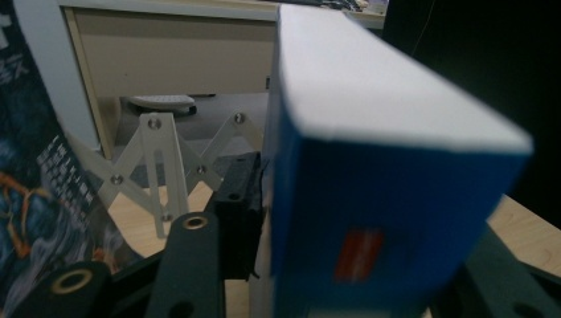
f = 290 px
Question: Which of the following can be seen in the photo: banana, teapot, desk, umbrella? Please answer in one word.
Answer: Desk

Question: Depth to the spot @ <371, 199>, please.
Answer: 48 mm

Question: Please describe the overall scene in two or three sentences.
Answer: The photo is a close-up view in an indoor setting, with a blurry blue and white box-shaped item dominating the foreground near dark mechanical parts. Pale crossed linkage bars stand behind it above a light wood-toned surface, and a dark printed item with light lettering is on the left. A desk and a grey floor are visible in the background.

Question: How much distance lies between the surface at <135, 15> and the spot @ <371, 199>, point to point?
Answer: 1349 mm

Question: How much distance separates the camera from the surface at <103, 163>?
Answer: 223 mm

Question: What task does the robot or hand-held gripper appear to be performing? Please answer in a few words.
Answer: Gripping or handling an object

